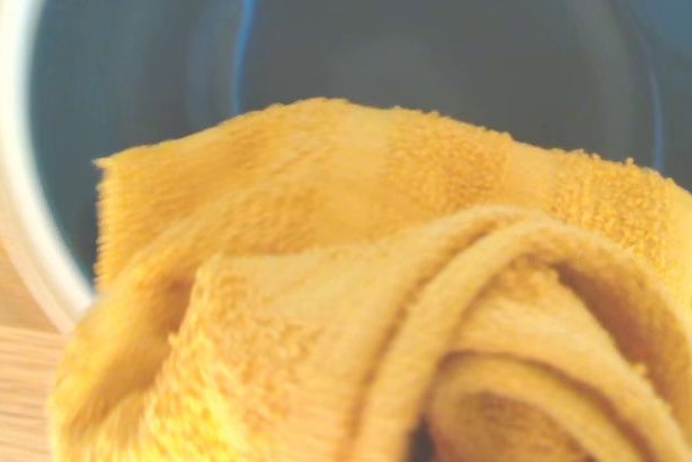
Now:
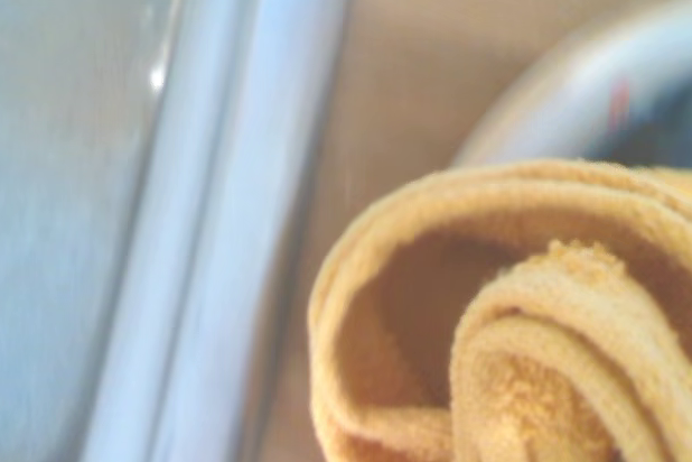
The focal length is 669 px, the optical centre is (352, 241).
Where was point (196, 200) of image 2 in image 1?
out of view
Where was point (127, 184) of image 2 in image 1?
out of view
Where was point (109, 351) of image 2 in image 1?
out of view
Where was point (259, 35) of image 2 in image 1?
out of view
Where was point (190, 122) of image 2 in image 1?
out of view
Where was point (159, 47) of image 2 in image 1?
out of view
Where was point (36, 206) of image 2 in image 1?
out of view
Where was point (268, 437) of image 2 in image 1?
out of view
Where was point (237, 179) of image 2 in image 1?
out of view
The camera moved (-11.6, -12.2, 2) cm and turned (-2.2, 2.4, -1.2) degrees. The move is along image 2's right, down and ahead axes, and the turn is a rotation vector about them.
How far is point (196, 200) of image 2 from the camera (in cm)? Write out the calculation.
In image 1: out of view, so can't triangulate
Estimated depth ~ 18.5 cm
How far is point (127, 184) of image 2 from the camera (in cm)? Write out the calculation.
In image 1: out of view, so can't triangulate
Estimated depth ~ 18.4 cm
